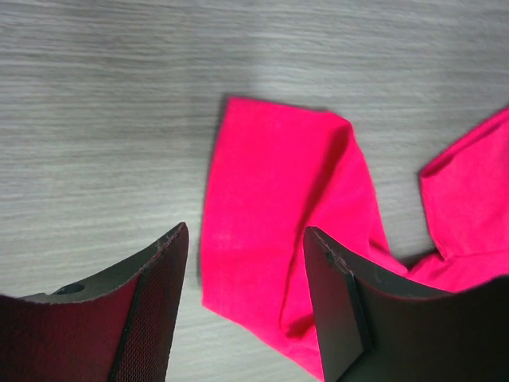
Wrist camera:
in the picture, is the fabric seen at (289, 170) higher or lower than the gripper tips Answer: Higher.
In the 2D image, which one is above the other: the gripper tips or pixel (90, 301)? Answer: The gripper tips.
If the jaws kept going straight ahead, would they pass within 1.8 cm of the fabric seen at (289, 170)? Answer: No.
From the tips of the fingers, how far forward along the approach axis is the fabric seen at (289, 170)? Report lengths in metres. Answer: 0.069 m.
